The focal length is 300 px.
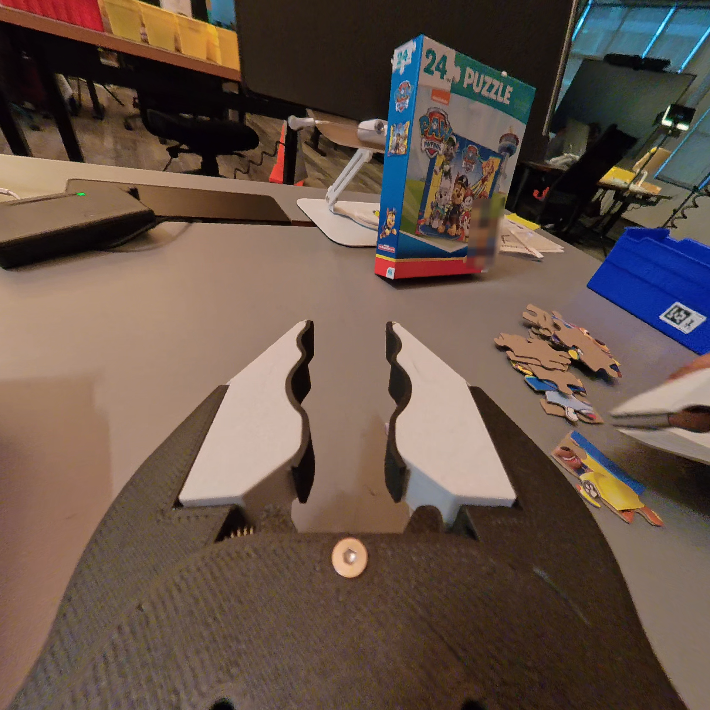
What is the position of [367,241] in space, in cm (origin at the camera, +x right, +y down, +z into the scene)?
(1.8, -16.9, 44.3)

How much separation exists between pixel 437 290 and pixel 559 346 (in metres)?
0.156

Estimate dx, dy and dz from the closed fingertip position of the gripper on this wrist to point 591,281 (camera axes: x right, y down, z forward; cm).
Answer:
(42.0, -11.7, 37.6)

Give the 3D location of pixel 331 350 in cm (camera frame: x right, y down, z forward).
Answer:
(-2.0, -0.4, 26.2)

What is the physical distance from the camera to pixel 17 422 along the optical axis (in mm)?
162

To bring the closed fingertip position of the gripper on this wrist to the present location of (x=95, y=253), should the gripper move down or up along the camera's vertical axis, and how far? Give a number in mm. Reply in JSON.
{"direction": "up", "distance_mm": 81}

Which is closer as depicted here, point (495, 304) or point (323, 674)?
point (323, 674)

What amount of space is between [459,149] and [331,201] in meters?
0.212

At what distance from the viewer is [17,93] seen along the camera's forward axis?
2.172 meters

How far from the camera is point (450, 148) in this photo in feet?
1.058

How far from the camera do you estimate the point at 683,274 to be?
429 millimetres

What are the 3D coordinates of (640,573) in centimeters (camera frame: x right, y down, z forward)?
(17.6, 13.5, 18.3)

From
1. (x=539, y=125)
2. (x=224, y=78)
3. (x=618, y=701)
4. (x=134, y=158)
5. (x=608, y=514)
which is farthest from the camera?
(x=134, y=158)

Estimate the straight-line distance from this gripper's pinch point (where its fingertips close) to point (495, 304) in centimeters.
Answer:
31.7

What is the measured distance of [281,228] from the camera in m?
0.413

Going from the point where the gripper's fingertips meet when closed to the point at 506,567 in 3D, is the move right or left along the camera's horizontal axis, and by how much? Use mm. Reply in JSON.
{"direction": "right", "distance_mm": 25}

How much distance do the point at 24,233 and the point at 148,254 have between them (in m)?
0.083

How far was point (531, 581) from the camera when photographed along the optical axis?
0.048 metres

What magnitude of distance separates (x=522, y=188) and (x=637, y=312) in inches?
84.98

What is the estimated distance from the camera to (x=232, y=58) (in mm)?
1232

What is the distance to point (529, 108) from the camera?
0.354 m

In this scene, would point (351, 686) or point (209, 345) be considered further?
point (209, 345)

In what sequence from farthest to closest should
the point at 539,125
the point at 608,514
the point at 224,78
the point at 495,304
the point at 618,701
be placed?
the point at 224,78
the point at 539,125
the point at 495,304
the point at 608,514
the point at 618,701

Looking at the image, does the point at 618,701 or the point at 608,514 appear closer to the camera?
the point at 618,701

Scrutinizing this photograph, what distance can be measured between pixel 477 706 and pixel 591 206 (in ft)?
18.762

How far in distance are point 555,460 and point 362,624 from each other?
248mm

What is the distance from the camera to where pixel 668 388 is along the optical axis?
7.39 inches
